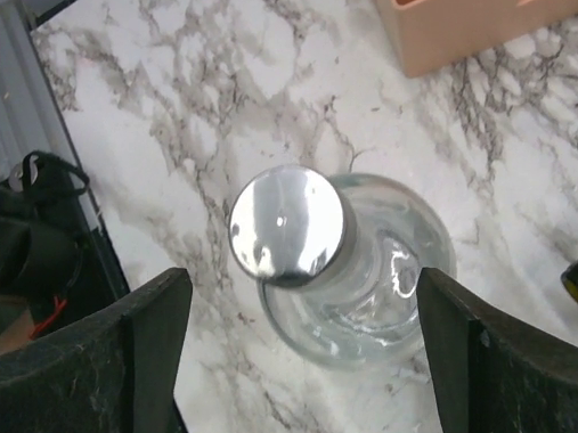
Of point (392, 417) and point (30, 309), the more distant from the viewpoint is point (30, 309).
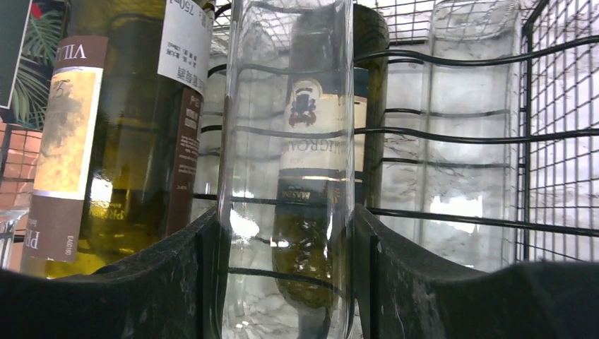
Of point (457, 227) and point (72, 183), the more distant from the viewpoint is point (457, 227).
